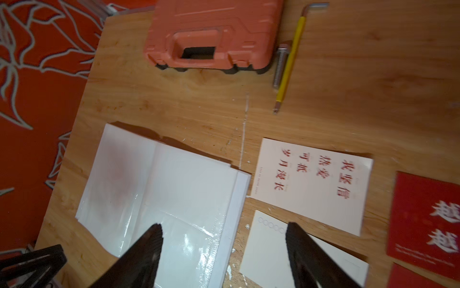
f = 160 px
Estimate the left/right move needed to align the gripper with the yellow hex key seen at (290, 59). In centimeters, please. Right by 10.6 centimeters
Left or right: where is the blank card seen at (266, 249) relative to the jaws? Right
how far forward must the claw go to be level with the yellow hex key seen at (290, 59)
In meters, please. 0.236 meters
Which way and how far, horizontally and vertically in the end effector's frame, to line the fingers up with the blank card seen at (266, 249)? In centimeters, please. Right by 6.0 centimeters / down by 15.7 centimeters
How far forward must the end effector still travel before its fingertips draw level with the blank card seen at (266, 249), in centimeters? 8.6 centimeters
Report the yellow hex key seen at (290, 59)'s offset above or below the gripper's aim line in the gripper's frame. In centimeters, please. Up by 8.1 centimeters
